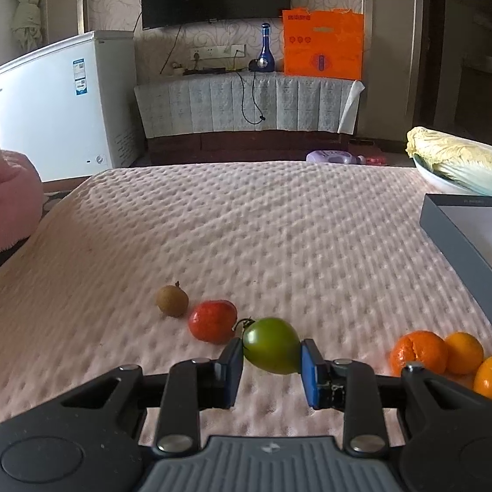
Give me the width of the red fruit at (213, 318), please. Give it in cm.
Roughly 3.2 cm.

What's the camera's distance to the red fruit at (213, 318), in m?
Roughly 0.222 m.

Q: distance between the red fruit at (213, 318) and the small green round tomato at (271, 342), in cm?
Roughly 8.6 cm.

